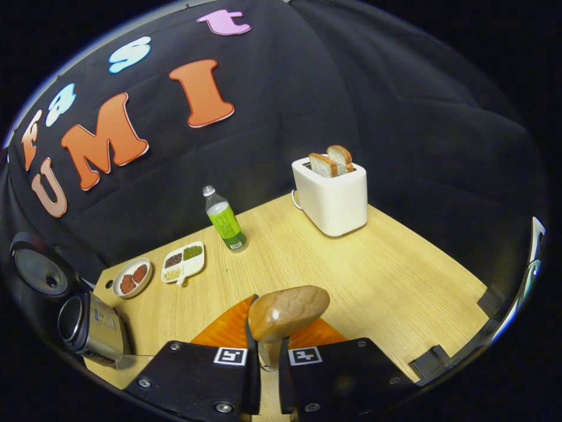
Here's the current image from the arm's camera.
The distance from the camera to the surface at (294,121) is 0.629 m.
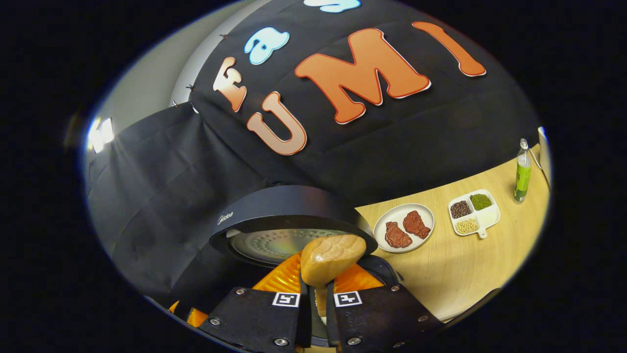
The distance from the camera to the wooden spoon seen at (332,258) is 0.082 m.
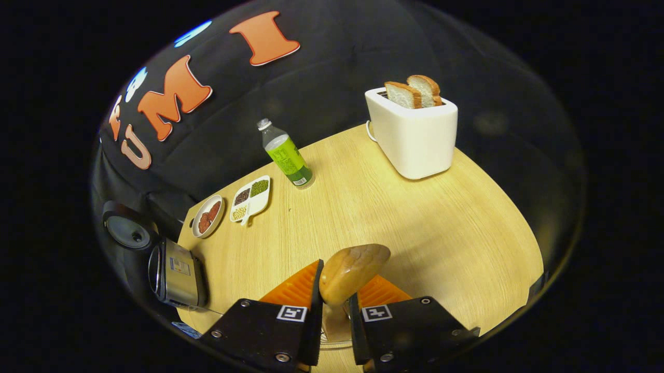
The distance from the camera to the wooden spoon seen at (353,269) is 0.089 m.
